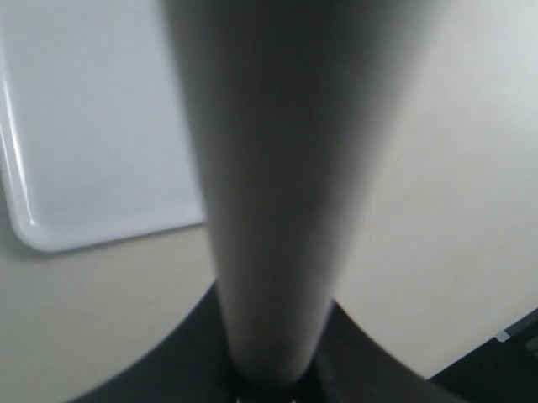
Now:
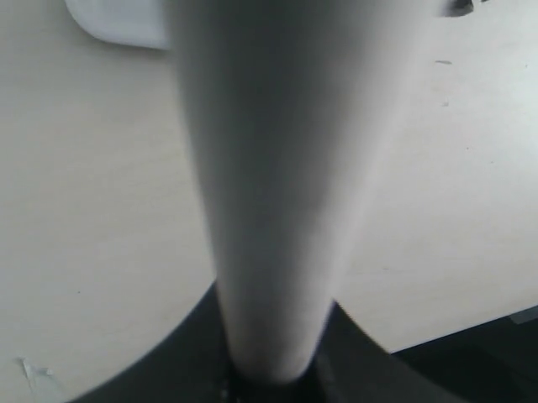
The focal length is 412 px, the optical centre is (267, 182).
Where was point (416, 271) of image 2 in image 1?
hidden
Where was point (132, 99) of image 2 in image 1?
[76, 289]
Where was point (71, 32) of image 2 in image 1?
[16, 255]
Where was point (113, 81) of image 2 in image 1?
[58, 280]
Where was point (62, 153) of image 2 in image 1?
[32, 349]
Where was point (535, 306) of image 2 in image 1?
[465, 350]
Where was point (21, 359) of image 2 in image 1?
out of view
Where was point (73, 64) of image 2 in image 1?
[24, 278]
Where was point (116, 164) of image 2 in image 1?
[76, 345]
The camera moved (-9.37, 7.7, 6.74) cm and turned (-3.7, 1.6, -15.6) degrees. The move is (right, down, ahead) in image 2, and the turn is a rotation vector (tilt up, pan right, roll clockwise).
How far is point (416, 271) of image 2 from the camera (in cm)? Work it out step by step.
Match in image 1: hidden, so can't triangulate
Estimated depth ≈ 33.1 cm
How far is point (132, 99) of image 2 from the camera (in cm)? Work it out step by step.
Match in image 1: (76, 289)
Lens distortion: small
Without the rotation = (76, 289) rotated by (3.7, -1.6, 15.6) degrees = (46, 206)
Disparity in y = 206 − 99 = 107 px
Pixels from centre = 206 − 182 = 24 px
Depth = (focal length × move down − pixels from centre × move ahead) / disparity = (412 × 7.7 − 24 × 6.74) / 107 = (3172.4 − 161.76) / 107 = 3010.64 / 107 = 28.1 cm
